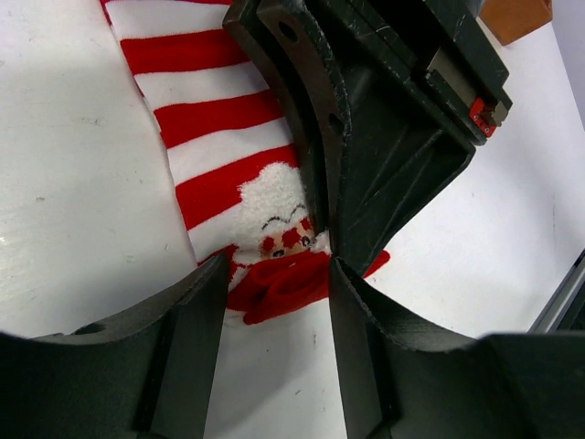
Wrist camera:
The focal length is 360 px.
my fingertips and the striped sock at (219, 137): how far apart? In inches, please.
2.3

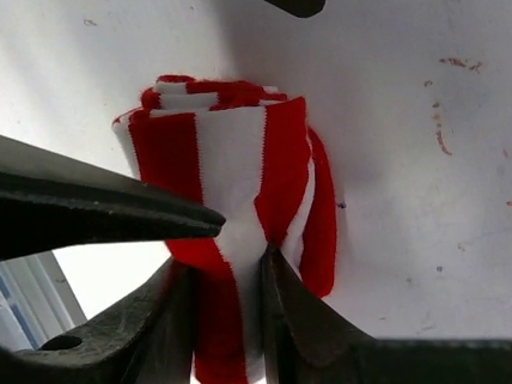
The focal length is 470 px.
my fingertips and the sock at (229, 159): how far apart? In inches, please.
1.8

